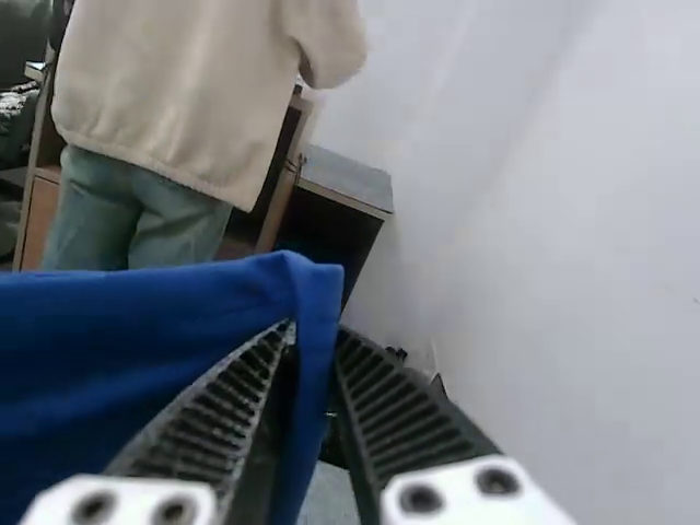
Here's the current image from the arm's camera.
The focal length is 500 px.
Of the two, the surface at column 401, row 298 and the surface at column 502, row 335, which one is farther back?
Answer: Farther: the surface at column 401, row 298
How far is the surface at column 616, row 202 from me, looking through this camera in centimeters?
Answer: About 89cm from the camera.
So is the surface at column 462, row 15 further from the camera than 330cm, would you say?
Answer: No
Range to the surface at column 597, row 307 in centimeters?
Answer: Around 85cm.
